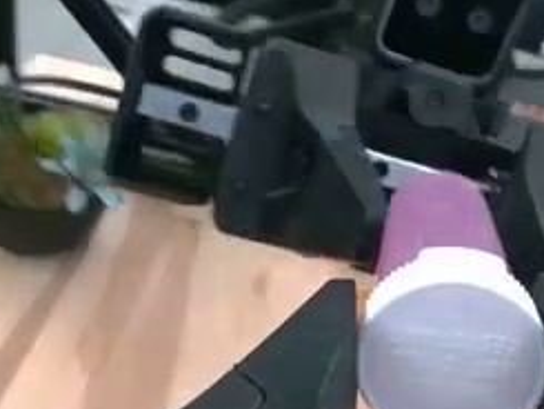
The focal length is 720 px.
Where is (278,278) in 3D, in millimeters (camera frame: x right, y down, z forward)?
(7, 57, 556)

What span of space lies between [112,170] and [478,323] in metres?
0.156

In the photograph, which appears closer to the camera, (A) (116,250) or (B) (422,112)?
(B) (422,112)

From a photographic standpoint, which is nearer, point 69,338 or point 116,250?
point 69,338

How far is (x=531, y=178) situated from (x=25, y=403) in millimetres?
343

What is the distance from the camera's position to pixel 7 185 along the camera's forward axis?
47.8 centimetres

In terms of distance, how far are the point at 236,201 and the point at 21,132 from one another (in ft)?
1.026

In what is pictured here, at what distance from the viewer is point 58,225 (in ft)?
1.658

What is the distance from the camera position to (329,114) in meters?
0.190

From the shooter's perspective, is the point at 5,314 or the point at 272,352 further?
the point at 5,314

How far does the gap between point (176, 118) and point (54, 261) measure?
1.114ft

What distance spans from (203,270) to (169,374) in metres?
0.103

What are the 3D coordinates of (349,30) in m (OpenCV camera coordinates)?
(0.027, -0.060, 0.246)

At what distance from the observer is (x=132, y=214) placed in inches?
23.18

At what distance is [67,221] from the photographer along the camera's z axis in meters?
0.503

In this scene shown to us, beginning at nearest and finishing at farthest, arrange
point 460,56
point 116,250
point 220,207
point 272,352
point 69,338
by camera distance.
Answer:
point 272,352
point 220,207
point 460,56
point 69,338
point 116,250

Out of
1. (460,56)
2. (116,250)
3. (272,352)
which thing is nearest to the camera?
(272,352)

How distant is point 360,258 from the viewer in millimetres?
152

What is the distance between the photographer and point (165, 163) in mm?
233

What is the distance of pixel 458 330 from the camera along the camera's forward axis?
8.9 cm

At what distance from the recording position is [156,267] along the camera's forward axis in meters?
0.543

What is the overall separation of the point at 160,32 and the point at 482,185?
4.28 inches

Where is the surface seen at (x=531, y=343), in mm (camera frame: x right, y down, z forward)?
(33, 18, 89)
